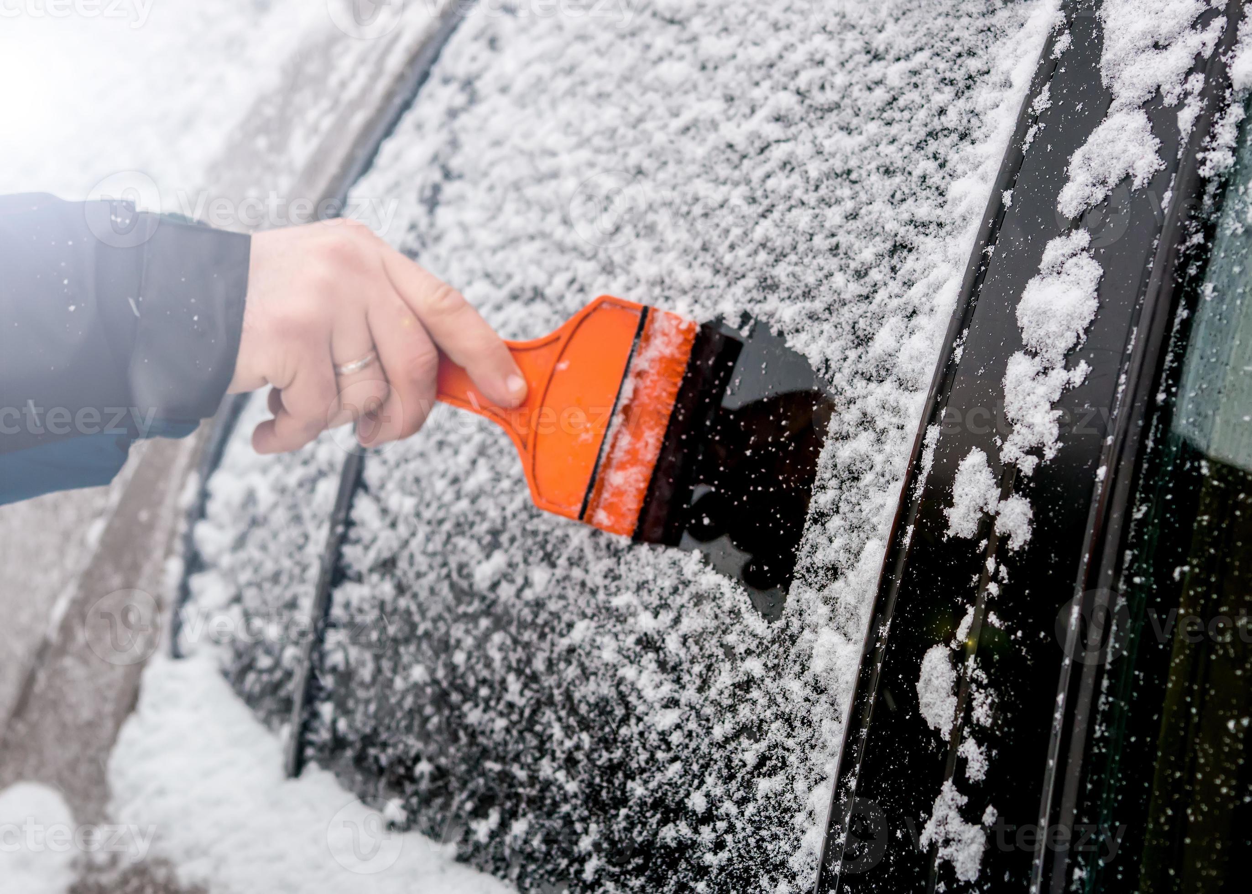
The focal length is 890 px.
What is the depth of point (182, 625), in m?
0.603
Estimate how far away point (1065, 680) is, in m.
0.286
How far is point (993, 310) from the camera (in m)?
0.330
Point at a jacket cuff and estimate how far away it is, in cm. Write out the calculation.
Pixel: (185, 317)
Edges: (175, 422), (195, 224)
Apparent size = √((195 − 175)² + (422 − 224)²) = 199 px
True size ≈ 10.0 cm
Depth = focal length × true size ÷ apparent size = 890 × 10.0 ÷ 199 = 44.7 cm
